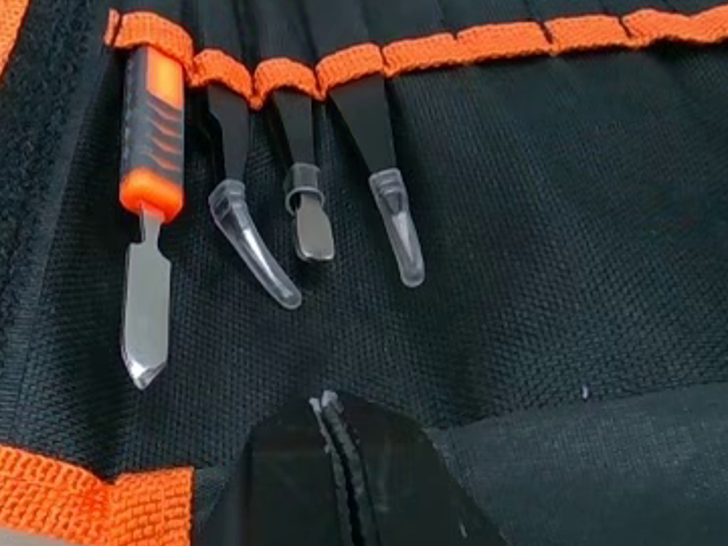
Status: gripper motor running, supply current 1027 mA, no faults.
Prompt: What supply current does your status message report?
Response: 1027 mA

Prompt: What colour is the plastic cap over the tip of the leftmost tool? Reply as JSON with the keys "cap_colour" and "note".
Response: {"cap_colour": null, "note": "The leftmost tool has no cap; its metal blade is bare."}

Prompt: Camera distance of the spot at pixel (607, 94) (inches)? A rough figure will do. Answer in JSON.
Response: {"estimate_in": 6}

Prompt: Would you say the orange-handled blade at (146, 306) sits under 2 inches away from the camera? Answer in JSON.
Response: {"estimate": false}

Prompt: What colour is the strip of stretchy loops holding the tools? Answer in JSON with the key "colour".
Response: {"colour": "orange"}

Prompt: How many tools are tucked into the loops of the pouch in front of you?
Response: Four tools

